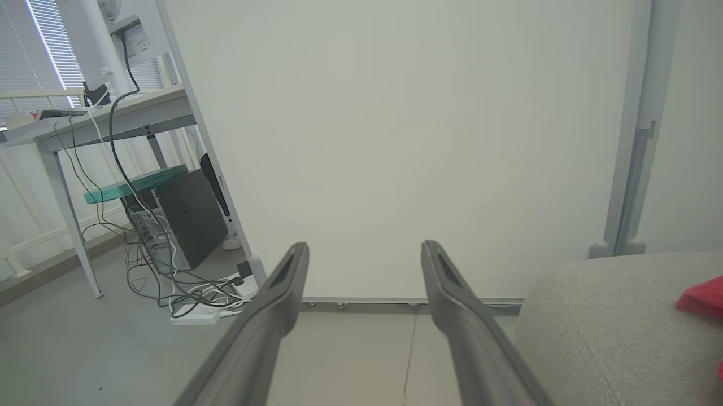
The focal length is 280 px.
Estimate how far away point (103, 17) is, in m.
0.772
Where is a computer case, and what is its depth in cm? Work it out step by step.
Pixel: (182, 202)
Edges: (161, 184), (197, 264)
Size in pixels = √((197 − 161)² + (264 − 184)²) = 88 px
Real size ≈ 45.2 cm
Depth = focal length × real size ÷ size in pixels = 280 × 45.2 ÷ 88 = 143.8 cm
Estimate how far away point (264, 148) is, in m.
0.728
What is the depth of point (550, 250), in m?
0.672
